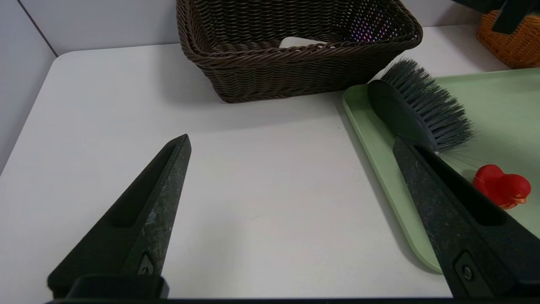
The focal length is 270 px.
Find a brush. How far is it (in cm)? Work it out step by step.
Pixel: (415, 106)
Edges: (382, 76), (458, 146)
Span in the image = sqrt((458 - 382)^2 + (146 - 76)^2) = 103 px
Physical span ≈ 12.8 cm
Depth = focal length * physical span / span in the image = 270 * 12.8 / 103 = 33.6 cm
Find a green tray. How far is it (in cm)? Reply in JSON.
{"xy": [498, 95], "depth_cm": 40.7}
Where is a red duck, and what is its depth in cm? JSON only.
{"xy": [505, 188], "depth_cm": 28.1}
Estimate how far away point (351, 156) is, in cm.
33.7
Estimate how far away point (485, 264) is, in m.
0.07
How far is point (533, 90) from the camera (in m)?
0.42
